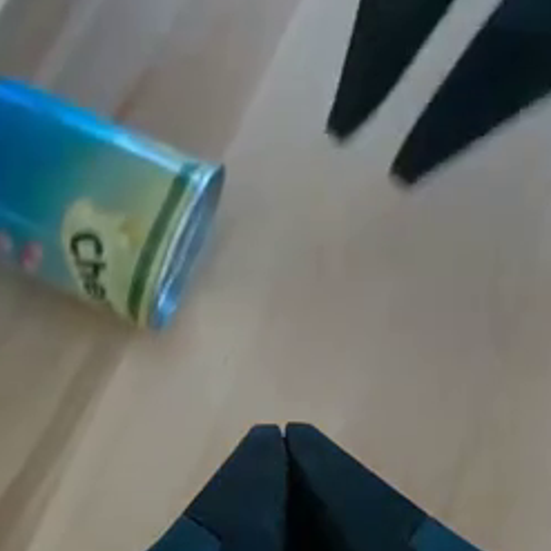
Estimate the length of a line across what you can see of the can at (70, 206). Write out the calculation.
True size ≈ 6.1 cm
Edge pixels: (40, 278), (107, 122)
Size in the image = √((107 - 40)² + (278 - 122)²) = 170 px
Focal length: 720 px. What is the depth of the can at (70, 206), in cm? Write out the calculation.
Depth = focal length × true size / size in the image = 720 × 6.1 / 170 = 25.8 cm
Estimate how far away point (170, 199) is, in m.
0.247
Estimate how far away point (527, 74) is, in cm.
19.7
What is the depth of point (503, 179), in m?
0.321
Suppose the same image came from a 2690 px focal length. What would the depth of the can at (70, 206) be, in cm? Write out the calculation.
Depth = focal length × true size / size in the image = 2690 × 6.1 / 170 = 96.5 cm
